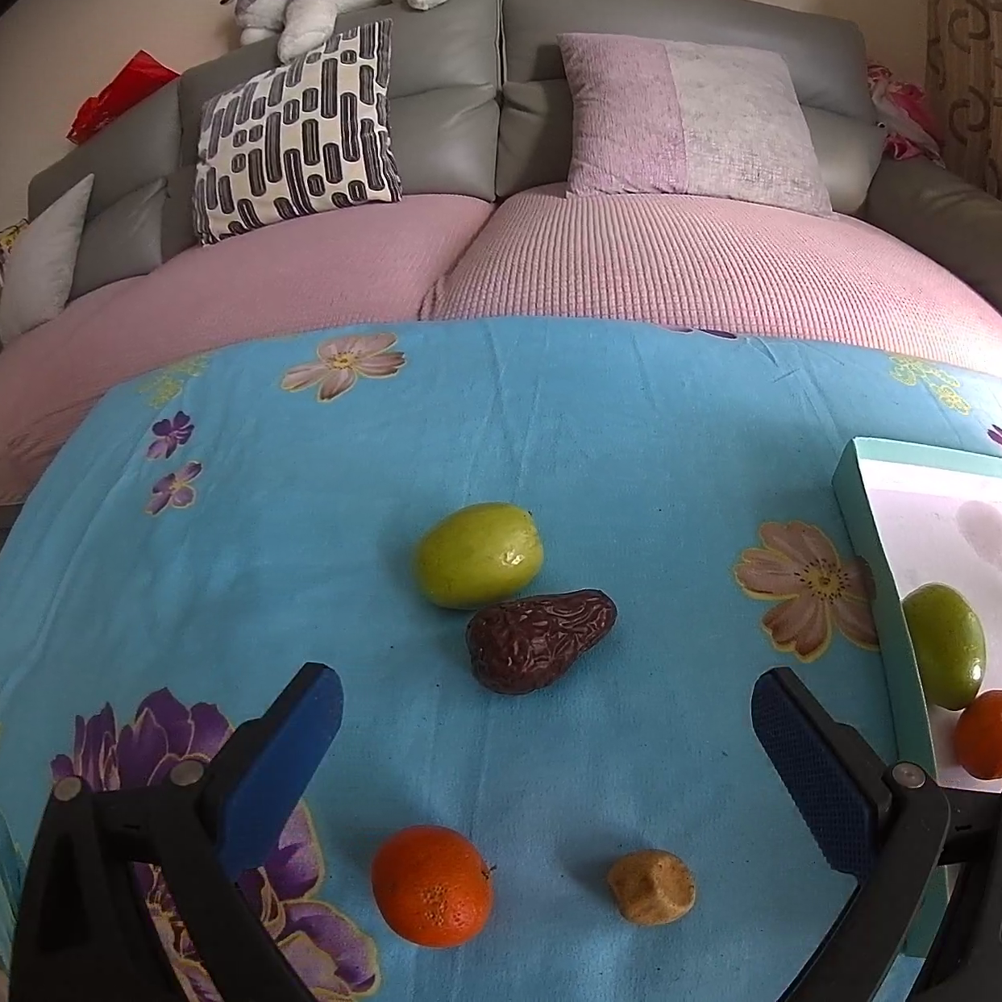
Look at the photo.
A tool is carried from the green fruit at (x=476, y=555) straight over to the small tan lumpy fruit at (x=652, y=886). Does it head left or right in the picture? right
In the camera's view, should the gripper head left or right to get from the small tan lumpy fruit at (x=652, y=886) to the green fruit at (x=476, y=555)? left
